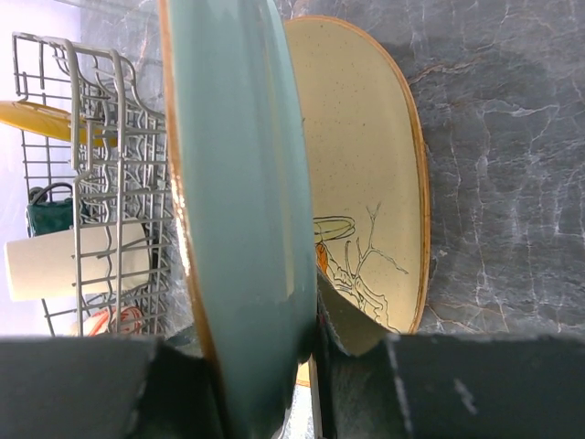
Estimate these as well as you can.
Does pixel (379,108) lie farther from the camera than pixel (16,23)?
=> No.
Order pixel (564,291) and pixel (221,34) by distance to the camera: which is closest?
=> Pixel (221,34).
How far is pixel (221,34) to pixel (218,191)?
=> 3.0 cm.
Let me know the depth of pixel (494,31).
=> 13.7 cm.
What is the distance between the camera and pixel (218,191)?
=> 6.8 cm.
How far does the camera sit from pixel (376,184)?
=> 16.8 cm.
